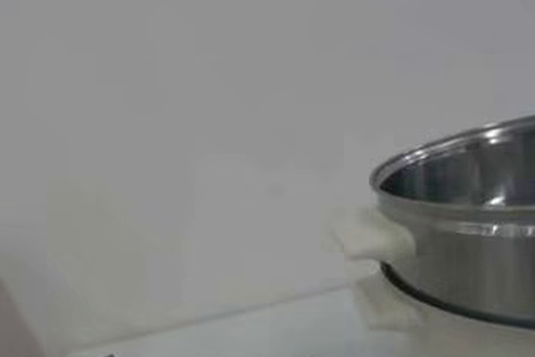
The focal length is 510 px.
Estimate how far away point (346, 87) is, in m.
0.666
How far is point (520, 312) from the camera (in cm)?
28.9
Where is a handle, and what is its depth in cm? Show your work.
Location: (372, 238)
Endpoints: (341, 247), (403, 226)
Size in pixels = sqrt((403 - 341)^2 + (247 - 226)^2) = 65 px
True size: about 4.4 cm
Distance from the camera = focal length * true size / size in pixels = 510 * 4.4 / 65 = 34.5 cm
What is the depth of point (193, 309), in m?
0.750
